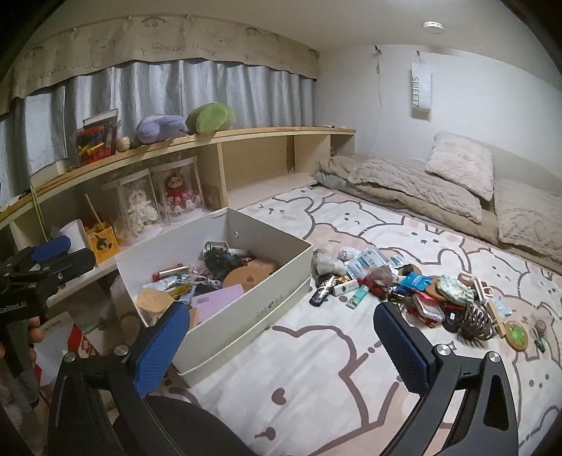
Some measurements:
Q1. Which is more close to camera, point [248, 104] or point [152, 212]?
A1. point [152, 212]

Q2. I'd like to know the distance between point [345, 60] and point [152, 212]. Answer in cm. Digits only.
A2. 146.6

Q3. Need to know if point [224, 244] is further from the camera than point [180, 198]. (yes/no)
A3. no

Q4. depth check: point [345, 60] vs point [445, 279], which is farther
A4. point [345, 60]

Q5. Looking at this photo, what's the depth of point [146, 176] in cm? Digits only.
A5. 55.9

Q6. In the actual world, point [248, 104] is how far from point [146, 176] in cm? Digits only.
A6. 70.3

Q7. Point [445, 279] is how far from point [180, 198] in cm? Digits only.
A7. 82.5

